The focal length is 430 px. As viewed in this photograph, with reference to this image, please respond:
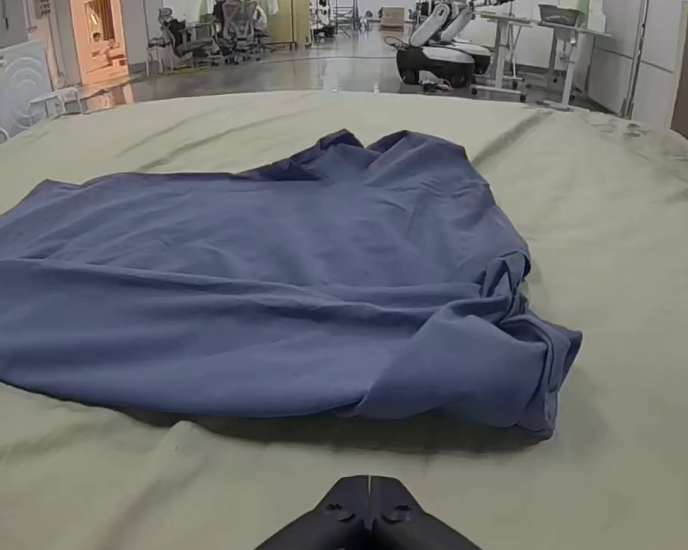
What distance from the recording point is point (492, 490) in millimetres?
184

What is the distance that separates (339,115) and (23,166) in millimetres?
675

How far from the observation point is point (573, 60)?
306.8 cm

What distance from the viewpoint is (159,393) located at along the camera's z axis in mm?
232

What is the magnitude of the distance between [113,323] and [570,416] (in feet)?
1.027

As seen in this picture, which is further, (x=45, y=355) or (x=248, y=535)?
(x=45, y=355)

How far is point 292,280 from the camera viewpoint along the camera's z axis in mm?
328

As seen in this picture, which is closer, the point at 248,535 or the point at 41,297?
the point at 248,535

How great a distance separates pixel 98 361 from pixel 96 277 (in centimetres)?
10.2

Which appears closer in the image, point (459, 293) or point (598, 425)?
point (598, 425)

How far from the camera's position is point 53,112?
2.425 metres

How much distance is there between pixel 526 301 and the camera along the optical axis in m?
0.296

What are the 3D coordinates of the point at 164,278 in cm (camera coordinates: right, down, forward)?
(-14.0, 0.1, 31.8)

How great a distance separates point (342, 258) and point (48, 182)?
53.1cm

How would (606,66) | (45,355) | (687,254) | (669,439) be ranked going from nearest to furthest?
1. (669,439)
2. (45,355)
3. (687,254)
4. (606,66)

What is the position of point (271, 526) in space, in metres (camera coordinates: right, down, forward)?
(-0.035, 0.115, 0.174)

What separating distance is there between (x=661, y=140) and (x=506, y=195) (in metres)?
0.665

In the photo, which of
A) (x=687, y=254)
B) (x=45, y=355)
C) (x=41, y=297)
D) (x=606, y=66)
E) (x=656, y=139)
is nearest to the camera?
(x=45, y=355)

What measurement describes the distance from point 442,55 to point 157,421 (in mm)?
4068

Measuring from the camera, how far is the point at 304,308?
0.907ft

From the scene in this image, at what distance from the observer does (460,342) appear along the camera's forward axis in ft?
0.691

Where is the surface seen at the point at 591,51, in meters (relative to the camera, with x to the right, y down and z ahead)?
(2.344, -2.214, 3.355)

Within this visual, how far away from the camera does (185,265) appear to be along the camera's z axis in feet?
1.155
